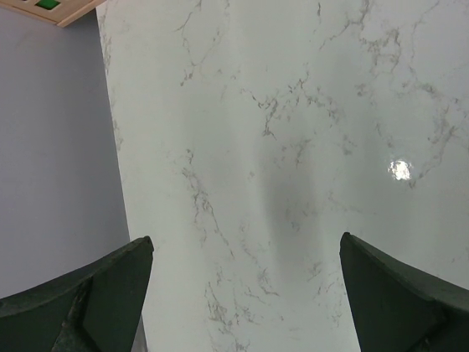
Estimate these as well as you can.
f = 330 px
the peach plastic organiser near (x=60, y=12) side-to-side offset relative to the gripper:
left 18 cm
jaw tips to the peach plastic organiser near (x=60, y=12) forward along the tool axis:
25 cm
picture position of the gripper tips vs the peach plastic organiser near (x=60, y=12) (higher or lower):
lower
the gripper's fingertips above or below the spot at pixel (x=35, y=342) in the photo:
above
